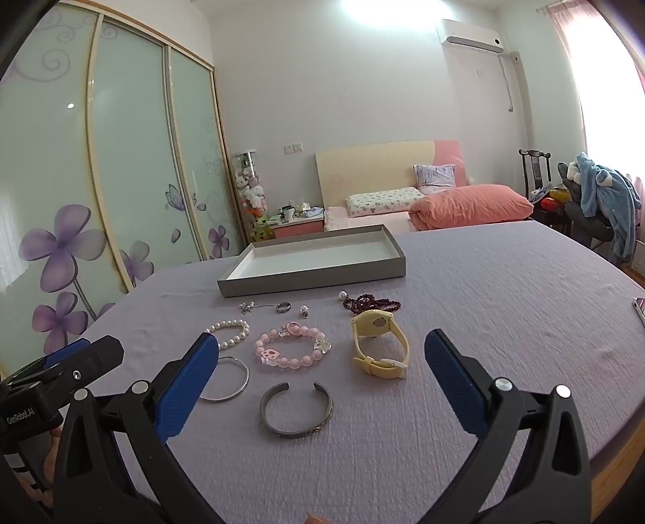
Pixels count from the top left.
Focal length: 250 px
Input: Depth estimate for point (182, 347), please. Use inches.
Output: Approx. 12.0 inches.
Input: Which one's further back, point (449, 364) or point (450, 423)?
Output: Point (450, 423).
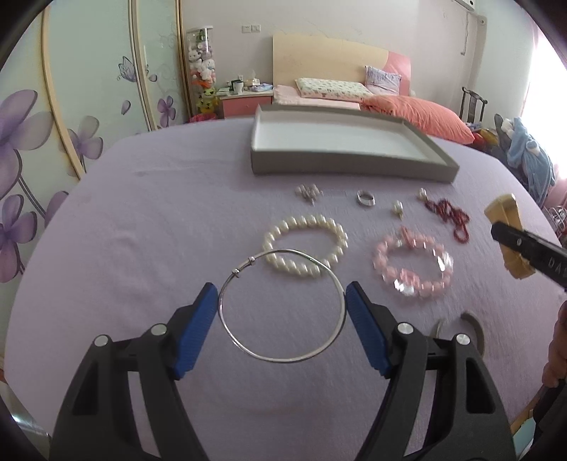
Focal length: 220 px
Input: Depth estimate for point (266, 404), please. Use inches.
Output: Approx. 4.2 inches.
Input: Which one's further back, point (375, 300) or point (455, 223)?
Output: Point (455, 223).
